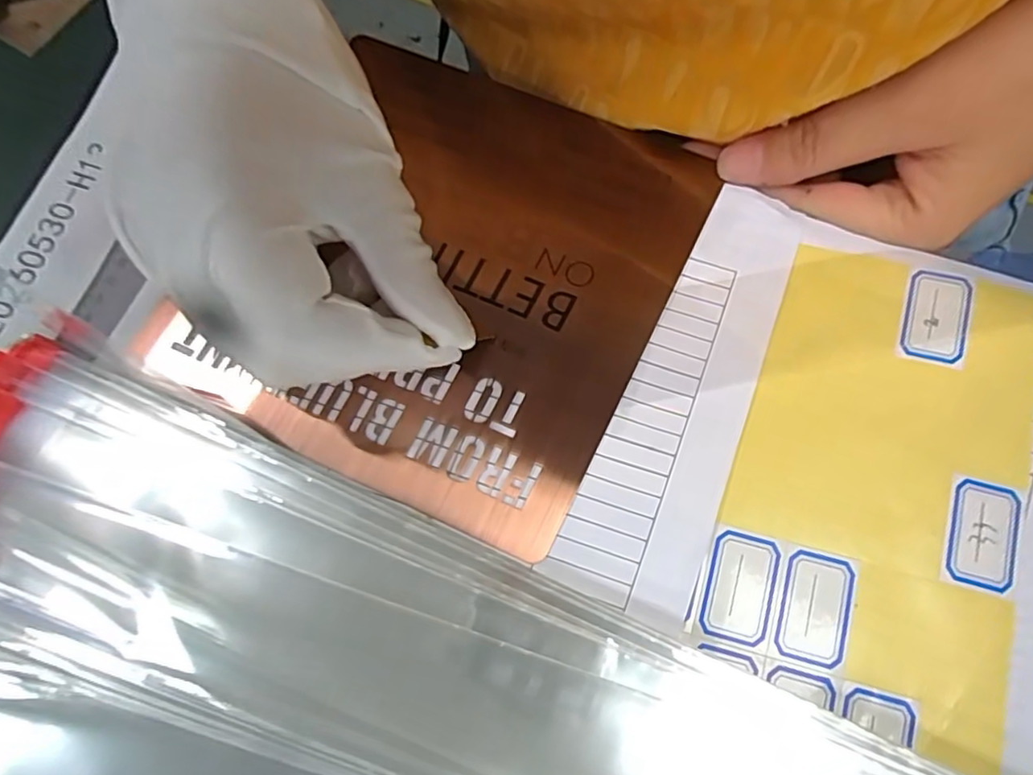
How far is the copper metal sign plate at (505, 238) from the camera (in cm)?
20.3
